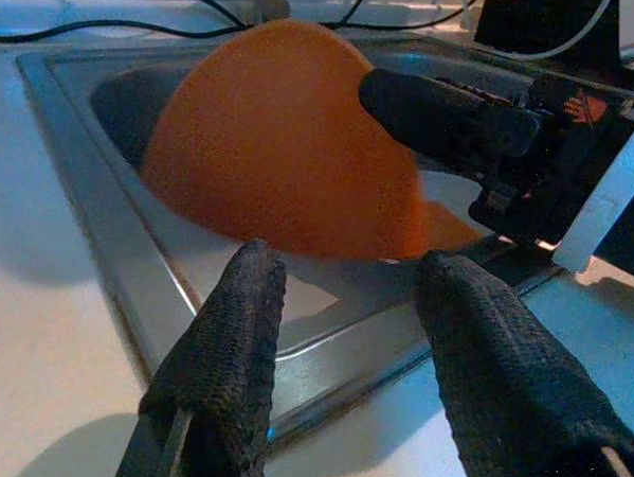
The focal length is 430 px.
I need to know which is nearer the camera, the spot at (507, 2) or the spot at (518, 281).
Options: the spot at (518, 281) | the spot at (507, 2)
the spot at (518, 281)
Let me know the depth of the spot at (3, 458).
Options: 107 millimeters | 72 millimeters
107 millimeters
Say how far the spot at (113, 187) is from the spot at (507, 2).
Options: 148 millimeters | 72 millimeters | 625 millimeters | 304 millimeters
625 millimeters
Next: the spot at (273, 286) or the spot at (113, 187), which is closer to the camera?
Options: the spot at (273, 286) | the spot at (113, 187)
the spot at (273, 286)
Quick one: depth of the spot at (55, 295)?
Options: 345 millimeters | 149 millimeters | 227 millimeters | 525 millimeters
149 millimeters
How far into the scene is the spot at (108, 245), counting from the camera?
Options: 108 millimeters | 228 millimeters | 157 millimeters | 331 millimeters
157 millimeters
